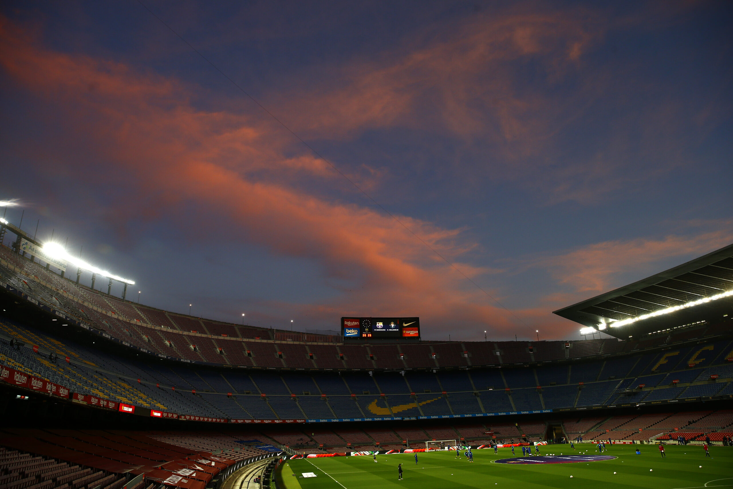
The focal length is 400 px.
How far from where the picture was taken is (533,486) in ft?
87.0

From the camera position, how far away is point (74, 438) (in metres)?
29.0

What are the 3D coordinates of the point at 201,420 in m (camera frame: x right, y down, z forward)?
(-20.64, 21.94, 50.47)

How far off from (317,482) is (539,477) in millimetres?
16809

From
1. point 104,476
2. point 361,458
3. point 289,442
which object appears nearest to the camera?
point 104,476

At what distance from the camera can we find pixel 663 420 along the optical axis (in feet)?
194

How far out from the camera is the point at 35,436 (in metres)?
26.1

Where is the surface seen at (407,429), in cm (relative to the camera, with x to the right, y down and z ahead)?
(714, 3262, 7119)

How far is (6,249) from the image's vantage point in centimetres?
4375

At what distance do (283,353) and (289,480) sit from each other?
47170 mm

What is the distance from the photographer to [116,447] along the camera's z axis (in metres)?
30.5

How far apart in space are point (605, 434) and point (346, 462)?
139 ft

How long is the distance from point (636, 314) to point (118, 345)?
77147mm

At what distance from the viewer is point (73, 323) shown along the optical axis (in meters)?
40.8

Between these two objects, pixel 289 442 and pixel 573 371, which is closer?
pixel 289 442

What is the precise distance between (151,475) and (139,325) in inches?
1824

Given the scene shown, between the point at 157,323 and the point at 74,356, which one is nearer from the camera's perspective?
the point at 74,356

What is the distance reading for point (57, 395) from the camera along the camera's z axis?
2583 cm

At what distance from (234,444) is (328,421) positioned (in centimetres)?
1691

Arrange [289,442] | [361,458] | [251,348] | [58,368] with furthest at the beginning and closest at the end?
[251,348] > [289,442] > [361,458] > [58,368]

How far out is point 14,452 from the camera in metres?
21.1

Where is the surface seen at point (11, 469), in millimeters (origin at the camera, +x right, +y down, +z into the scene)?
(-15782, 9987, 17938)
